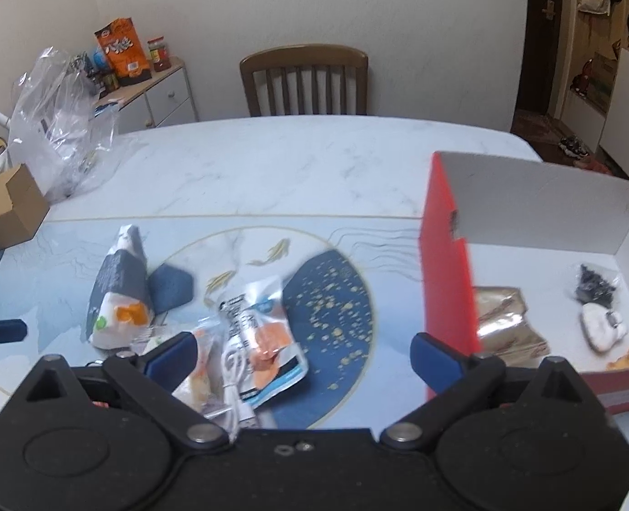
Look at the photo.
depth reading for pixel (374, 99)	1.16 m.
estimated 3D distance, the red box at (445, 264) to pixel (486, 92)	1.19 m.
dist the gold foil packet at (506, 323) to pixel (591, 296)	0.14 m.
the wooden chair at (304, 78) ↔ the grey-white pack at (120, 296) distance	1.12 m.
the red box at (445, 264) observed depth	0.23 m.
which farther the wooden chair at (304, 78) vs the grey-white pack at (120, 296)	The wooden chair.
